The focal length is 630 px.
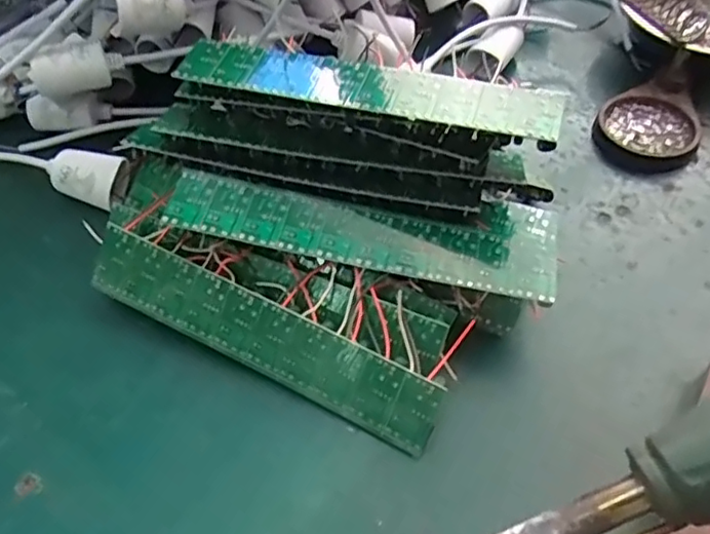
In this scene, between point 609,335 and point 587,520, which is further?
point 609,335

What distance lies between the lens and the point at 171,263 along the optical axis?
33.9cm

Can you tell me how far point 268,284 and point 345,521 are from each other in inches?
4.89

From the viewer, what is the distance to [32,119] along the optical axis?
1.417 feet

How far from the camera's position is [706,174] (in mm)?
408

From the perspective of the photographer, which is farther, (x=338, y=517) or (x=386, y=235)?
(x=386, y=235)

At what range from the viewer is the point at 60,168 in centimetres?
39.6

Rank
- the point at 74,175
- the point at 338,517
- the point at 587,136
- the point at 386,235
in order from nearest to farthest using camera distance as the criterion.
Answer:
the point at 338,517 < the point at 386,235 < the point at 74,175 < the point at 587,136

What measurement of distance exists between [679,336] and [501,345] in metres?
0.100

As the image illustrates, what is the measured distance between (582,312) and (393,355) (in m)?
0.118

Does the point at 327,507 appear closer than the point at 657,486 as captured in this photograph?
No

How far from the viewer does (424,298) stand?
0.329 metres

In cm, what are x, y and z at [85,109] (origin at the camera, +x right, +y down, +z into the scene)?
(-18.6, -10.9, 43.3)

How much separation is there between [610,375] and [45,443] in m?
0.295

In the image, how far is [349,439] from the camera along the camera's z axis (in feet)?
1.027

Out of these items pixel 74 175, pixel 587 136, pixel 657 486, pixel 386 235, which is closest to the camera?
pixel 657 486

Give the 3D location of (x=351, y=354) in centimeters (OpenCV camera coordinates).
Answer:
(-0.2, 4.3, 31.0)

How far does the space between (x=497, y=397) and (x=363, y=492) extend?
0.279 ft

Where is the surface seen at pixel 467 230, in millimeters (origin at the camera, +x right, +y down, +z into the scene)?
(60, -19, 335)

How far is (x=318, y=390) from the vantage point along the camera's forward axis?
319mm

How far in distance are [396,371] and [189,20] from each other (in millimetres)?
264

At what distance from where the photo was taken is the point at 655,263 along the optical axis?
37.1 cm

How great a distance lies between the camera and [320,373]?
0.318 meters
